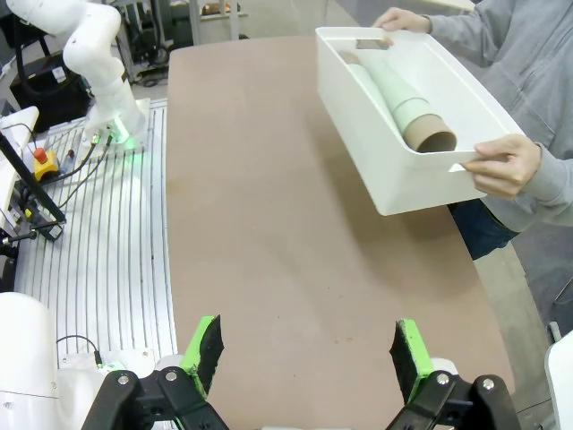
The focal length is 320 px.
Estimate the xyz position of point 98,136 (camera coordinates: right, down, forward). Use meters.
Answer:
(-0.573, -0.269, 0.832)

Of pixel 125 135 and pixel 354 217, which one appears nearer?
pixel 354 217

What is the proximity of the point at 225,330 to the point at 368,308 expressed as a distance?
0.254 metres

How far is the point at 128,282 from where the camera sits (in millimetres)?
691

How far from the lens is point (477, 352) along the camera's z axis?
1.661 feet

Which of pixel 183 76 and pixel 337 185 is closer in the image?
pixel 337 185

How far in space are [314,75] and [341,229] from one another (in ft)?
1.702

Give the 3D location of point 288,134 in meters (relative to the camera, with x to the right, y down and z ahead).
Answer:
(0.005, -0.217, 0.748)

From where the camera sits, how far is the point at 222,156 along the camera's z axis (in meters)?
0.706

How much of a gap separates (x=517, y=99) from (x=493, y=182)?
288 millimetres

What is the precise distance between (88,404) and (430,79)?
2.670 ft

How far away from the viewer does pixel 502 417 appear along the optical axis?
62 mm

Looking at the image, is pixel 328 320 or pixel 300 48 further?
pixel 300 48

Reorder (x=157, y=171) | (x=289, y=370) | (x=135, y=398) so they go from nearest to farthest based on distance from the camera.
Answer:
(x=135, y=398), (x=289, y=370), (x=157, y=171)

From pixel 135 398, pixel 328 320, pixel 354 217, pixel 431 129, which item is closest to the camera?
pixel 135 398

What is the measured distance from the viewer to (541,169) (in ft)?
1.110

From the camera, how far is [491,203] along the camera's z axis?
623 mm

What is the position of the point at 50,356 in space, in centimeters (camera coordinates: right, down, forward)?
(-27.7, 15.3, 28.1)

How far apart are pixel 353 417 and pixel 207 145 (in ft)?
2.095

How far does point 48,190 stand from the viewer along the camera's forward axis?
0.803 metres

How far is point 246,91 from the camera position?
0.826 metres

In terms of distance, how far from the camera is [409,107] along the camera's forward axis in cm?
46.4

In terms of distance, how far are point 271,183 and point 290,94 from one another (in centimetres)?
31.1
